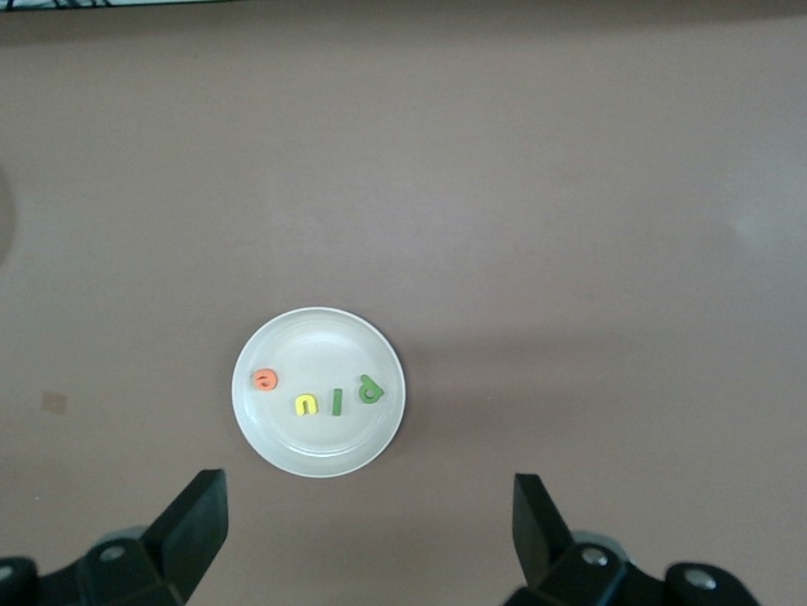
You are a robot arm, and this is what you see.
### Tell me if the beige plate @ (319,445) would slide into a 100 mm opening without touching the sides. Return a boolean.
false

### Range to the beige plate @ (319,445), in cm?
57.9

